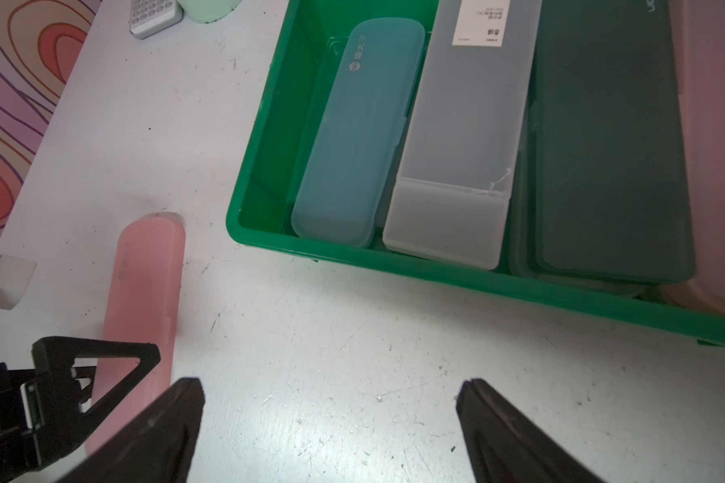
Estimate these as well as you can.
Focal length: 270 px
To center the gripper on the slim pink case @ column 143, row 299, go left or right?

The answer is left.

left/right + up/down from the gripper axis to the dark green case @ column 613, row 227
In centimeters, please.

The sideways and vertical offset from the gripper's axis to the dark green case @ column 613, row 227 is 16.0cm right and 2.4cm up.

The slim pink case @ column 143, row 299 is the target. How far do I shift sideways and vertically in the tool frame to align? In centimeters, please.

The in-plane displacement from the gripper axis to the slim pink case @ column 143, row 299 amounts to 19.9cm left and 8.2cm down.

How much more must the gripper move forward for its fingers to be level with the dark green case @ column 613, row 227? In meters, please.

The dark green case @ column 613, row 227 is 0.085m ahead.

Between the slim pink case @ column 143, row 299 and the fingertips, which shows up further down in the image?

In the image, the fingertips appear further down.

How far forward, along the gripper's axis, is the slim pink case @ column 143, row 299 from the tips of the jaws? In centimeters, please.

Approximately 15.6cm.

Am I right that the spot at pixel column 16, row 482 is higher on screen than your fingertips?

No.

